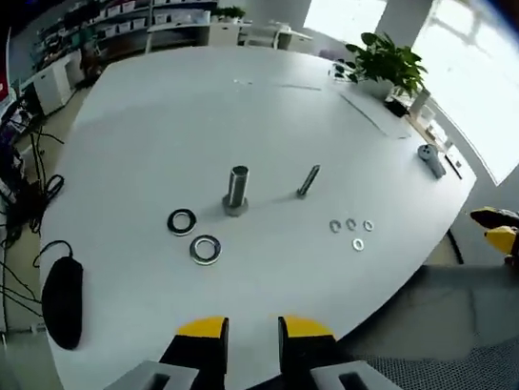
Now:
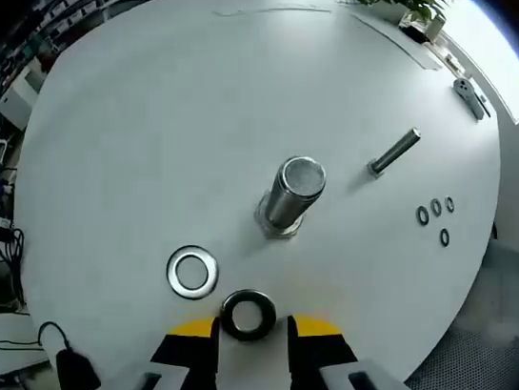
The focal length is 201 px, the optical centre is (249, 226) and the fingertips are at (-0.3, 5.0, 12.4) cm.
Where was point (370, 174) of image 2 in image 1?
[297, 195]
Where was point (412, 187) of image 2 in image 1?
[331, 208]
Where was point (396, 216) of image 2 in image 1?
[312, 222]
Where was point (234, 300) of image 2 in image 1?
[200, 236]
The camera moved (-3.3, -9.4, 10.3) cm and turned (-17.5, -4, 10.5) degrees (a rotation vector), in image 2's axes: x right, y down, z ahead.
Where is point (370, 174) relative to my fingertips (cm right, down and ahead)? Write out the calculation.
Same point in image 1: (297, 195)
Lens distortion: too large to triangulate
Depth ≈ 14.6 cm
Right of the camera ≈ 10.4 cm
Down from the camera ≈ -4.5 cm
Offset = (right, down, depth) − fingertips = (10.4, -4.5, 14.6) − (-0.3, 5.0, 12.4) = (10.7, -9.5, 2.2) cm
Between the fingers? no
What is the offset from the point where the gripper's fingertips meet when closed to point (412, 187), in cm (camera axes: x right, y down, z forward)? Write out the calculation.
Same point in image 1: (331, 208)
Lens distortion: too large to triangulate
Depth ≈ 14.6 cm
Right of the camera ≈ 16.0 cm
Down from the camera ≈ -3.9 cm
Offset = (right, down, depth) − fingertips = (16.0, -3.9, 14.6) − (-0.3, 5.0, 12.4) = (16.3, -8.9, 2.2) cm
Between the fingers? no
